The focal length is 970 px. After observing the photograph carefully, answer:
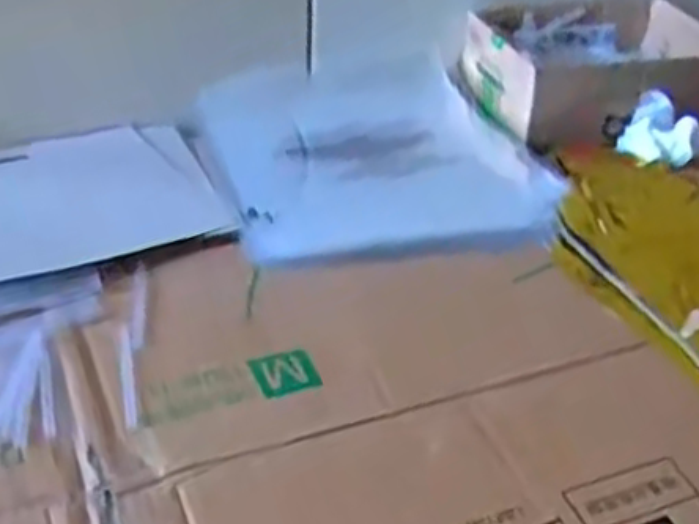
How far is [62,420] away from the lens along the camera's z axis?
499mm

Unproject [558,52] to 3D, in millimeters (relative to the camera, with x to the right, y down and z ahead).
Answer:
(182, -182, 845)

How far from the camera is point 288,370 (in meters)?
0.534

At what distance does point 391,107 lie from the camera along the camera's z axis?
804 mm

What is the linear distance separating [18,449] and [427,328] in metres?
0.232

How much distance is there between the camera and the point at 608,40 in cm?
86.8

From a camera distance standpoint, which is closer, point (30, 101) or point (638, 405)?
point (638, 405)

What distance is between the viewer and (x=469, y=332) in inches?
22.26

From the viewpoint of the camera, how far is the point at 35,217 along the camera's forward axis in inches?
24.63

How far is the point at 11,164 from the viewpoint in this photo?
0.676 metres

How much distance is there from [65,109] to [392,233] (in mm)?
312

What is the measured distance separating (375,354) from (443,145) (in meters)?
0.265

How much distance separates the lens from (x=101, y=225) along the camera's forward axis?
630mm

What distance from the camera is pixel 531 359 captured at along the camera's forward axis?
549mm

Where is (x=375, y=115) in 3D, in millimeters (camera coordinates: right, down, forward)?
(21, -119, 792)

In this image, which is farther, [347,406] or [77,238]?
[77,238]

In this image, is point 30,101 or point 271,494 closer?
point 271,494

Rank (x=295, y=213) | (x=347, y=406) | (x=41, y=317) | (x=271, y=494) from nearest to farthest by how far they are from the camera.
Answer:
(x=271, y=494) → (x=347, y=406) → (x=41, y=317) → (x=295, y=213)

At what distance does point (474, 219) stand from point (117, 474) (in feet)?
1.001

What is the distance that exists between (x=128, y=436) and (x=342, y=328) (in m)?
0.137

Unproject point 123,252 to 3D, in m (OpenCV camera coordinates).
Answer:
(-0.143, -0.006, 0.617)

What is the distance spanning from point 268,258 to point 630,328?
22.7cm

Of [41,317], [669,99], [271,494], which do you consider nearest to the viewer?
[271,494]
